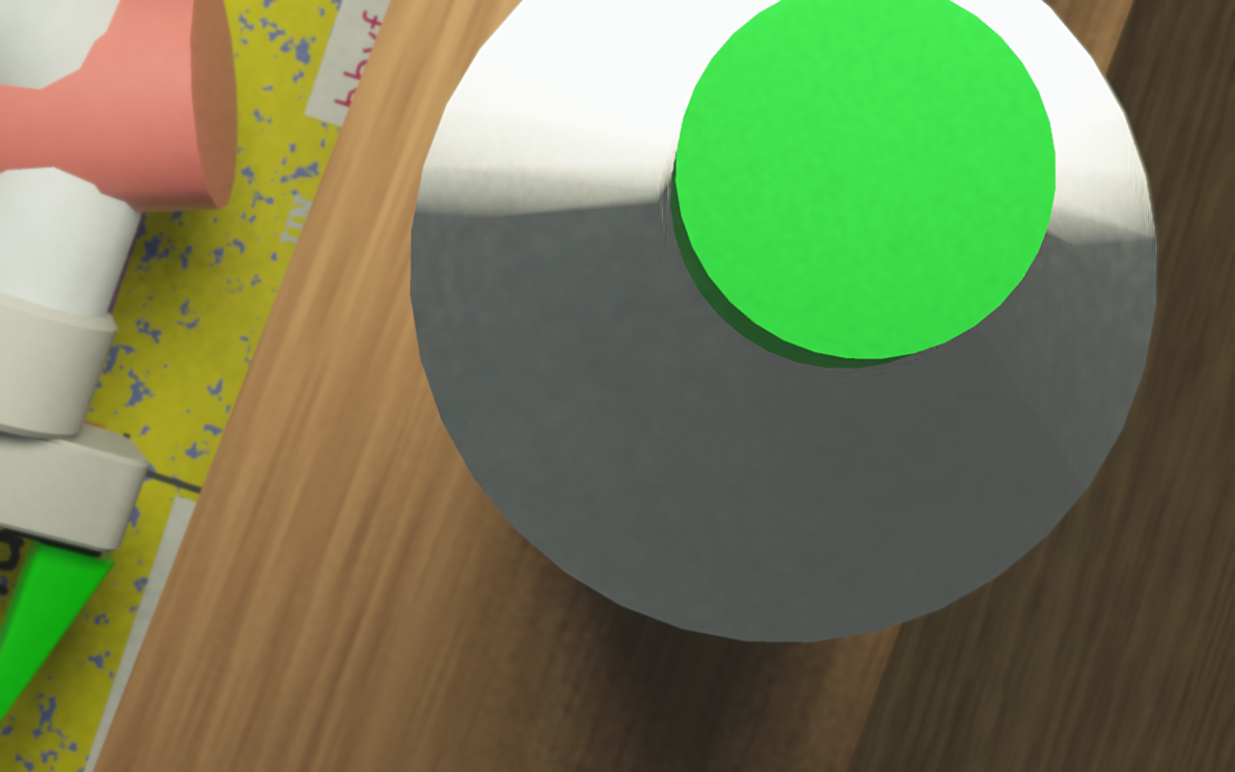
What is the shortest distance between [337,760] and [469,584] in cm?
5.1

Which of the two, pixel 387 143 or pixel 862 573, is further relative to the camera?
pixel 387 143

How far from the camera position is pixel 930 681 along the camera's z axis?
5.318 feet

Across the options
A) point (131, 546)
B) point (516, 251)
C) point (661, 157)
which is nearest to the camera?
point (661, 157)

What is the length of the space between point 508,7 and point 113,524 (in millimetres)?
312

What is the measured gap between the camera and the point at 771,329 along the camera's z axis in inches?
6.23

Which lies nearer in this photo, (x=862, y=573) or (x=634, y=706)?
(x=862, y=573)

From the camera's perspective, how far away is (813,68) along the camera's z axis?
159 millimetres

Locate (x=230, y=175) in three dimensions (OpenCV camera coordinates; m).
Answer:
(-0.137, -0.075, 0.714)

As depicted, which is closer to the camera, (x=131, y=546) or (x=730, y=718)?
(x=730, y=718)

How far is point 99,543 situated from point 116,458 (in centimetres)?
3.1

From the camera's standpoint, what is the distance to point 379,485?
1.537 ft

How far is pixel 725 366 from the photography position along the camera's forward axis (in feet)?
0.611

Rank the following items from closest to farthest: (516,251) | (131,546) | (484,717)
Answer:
(516,251) → (484,717) → (131,546)

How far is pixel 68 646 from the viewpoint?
0.847m

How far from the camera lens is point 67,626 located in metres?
0.725

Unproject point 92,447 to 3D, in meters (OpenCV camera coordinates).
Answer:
(-0.183, 0.021, 0.702)

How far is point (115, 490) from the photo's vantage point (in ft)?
2.315

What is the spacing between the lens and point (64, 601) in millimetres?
722

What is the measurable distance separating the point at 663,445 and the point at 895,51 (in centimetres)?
5.7

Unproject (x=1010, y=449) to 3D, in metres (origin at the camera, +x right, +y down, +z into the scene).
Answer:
(0.041, 0.007, 0.211)

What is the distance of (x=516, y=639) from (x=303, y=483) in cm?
6.1

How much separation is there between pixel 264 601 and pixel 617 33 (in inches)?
11.15
